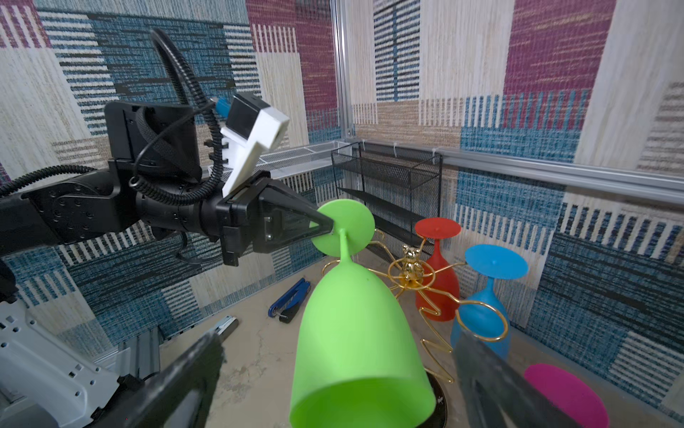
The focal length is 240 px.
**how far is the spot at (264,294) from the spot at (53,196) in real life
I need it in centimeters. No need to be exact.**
62

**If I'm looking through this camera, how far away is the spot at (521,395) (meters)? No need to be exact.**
0.06

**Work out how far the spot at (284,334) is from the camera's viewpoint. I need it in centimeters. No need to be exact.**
64

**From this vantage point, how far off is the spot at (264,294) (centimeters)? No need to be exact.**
78

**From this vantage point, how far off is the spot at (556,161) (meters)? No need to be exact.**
0.46

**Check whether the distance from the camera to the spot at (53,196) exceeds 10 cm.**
yes

